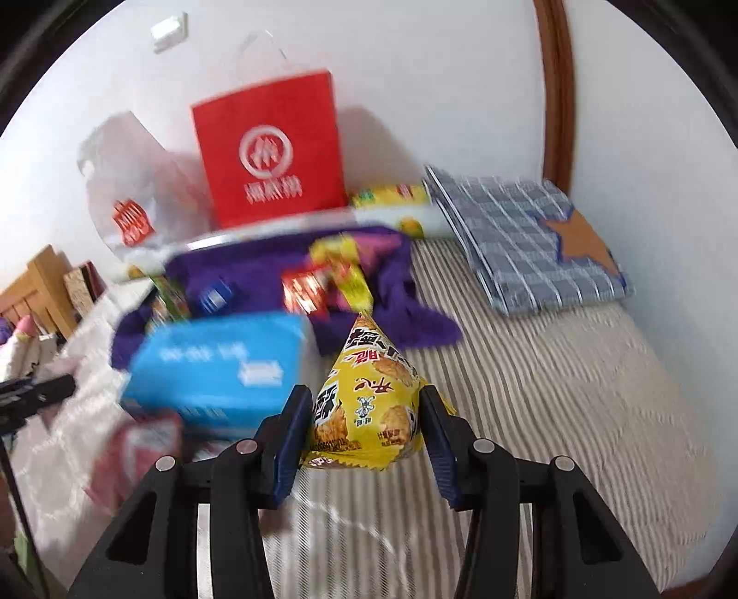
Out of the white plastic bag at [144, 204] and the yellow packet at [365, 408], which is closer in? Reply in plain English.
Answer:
The yellow packet is nearer the lens.
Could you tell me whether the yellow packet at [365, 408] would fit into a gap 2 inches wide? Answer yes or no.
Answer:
yes
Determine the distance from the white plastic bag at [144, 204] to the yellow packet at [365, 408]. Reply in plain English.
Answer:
I'd say 20.1 inches.
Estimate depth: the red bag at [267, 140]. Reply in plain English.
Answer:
It's 13.7 inches away.
